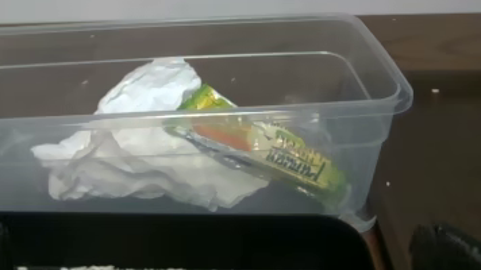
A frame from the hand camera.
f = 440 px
Please tell me the depth of the snack wrapper @ (269, 150) as seen from the camera. Answer in cm.
=> about 26.0 centimetres
How far is it from the fingertips to the crumpled napkin @ (134, 164) (cm)?
=> about 17.6 centimetres
distance gripper fingertips→the black tray @ (181, 238) (cm)?
=> about 17.9 centimetres
Where does the snack wrapper @ (269, 150) sit laterally compared with the fingertips (cm)?
=> right: 3.5 centimetres
